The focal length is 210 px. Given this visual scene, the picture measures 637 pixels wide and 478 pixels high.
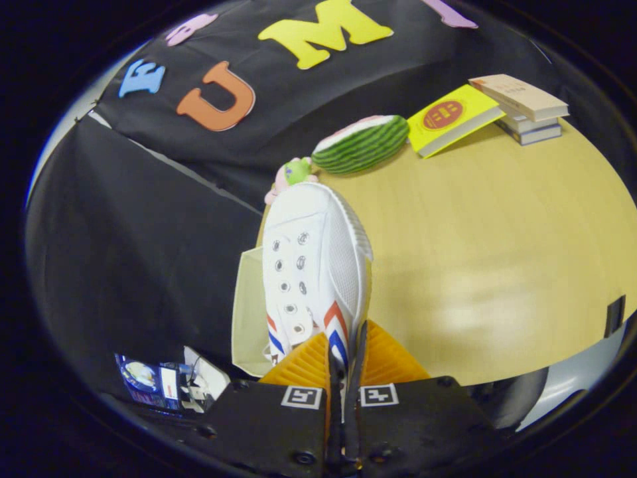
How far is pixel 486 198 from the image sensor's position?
32.7cm

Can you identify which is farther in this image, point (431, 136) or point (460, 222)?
point (431, 136)

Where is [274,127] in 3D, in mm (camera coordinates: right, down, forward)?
(-182, -492, 706)

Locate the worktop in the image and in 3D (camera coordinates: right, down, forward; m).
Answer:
[494, 252], at (0.303, 0.027, 0.278)

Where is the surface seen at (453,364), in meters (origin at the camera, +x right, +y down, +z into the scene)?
(0.211, 0.236, 0.232)

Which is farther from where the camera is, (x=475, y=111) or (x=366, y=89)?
(x=366, y=89)

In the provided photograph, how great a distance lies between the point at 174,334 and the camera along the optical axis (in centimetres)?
79.3

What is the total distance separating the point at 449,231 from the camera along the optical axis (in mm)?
358

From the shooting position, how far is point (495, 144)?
349 millimetres

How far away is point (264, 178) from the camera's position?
967mm

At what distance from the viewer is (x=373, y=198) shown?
53.0 cm

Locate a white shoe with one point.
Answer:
(314, 265)

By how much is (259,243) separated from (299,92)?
2.136 feet

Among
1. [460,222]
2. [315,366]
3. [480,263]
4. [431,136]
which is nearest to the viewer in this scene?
[315,366]

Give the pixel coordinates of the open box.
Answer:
(248,312)

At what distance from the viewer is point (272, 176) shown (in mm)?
959

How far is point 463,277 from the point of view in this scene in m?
0.300

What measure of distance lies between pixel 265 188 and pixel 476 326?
3.455 ft

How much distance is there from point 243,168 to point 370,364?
1.010 m

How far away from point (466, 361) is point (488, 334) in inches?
2.38
